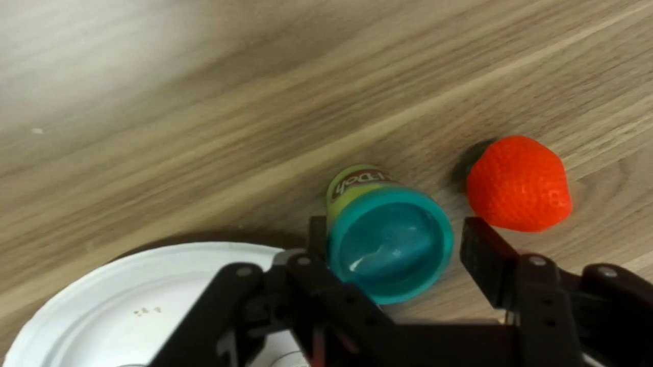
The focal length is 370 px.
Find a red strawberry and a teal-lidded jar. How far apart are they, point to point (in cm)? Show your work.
Red strawberry: at (519, 184), depth: about 16.3 cm
Teal-lidded jar: at (391, 244), depth: about 15.2 cm
Difference across the image: about 6.3 cm
Depth difference = 16.3 - 15.2 = 1.1 cm
Total distance = sqrt(difference across the image^2 + depth difference^2) = sqrt(6.3^2 + 1.1^2) = 6.4 cm
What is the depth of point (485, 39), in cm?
17.6
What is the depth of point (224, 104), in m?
0.170
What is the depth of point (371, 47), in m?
0.170
